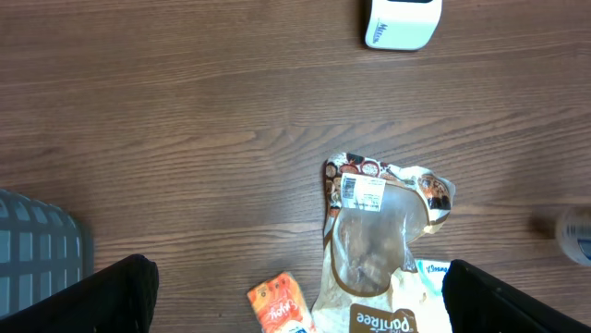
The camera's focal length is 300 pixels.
the snack bag at (380, 296) ahead of fingertips along the approach axis = 14.8 cm
distance from fingertips to the white printed label at (362, 188) = 24.1 cm
tool-frame planar end effector move to the snack bag at (380, 296) = right 8.7 cm; down 18.3 cm
